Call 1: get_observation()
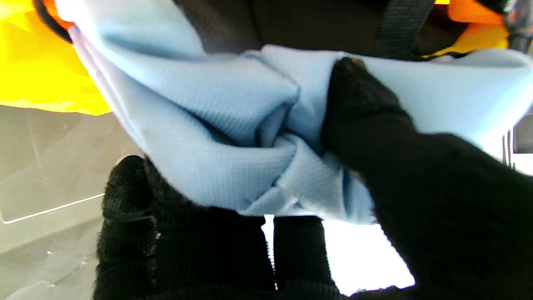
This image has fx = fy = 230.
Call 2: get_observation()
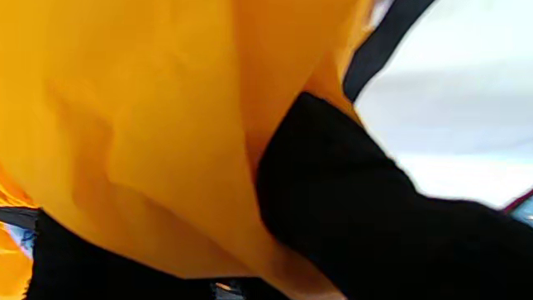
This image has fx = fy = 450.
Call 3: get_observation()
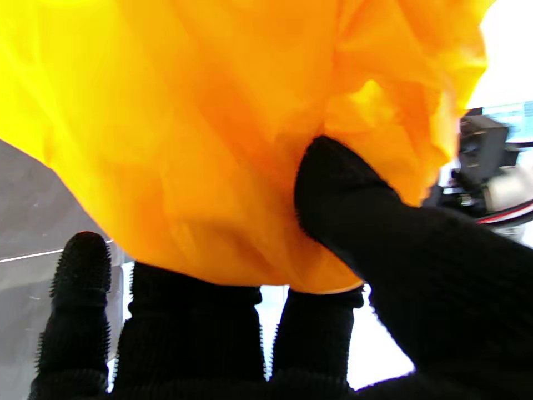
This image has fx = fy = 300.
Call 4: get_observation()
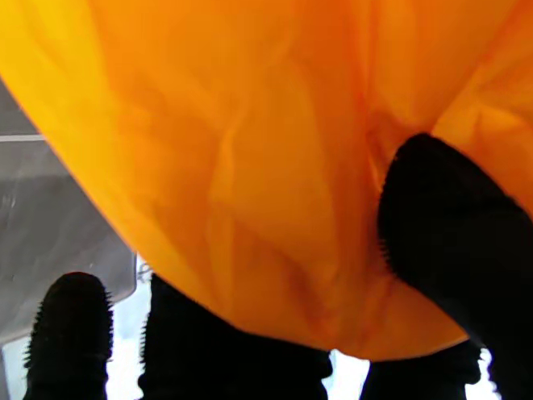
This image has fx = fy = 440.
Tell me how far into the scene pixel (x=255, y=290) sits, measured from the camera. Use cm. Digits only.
9.1
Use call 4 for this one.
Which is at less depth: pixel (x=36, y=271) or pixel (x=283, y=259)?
pixel (x=283, y=259)
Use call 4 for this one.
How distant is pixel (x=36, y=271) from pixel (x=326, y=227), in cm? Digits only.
51.6
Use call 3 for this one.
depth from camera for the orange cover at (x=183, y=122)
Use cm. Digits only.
8.2
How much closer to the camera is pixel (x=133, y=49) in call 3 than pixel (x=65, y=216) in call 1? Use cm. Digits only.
34.3
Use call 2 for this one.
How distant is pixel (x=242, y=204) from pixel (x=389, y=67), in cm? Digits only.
25.3
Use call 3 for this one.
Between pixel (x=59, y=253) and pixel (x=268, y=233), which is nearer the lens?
pixel (x=268, y=233)
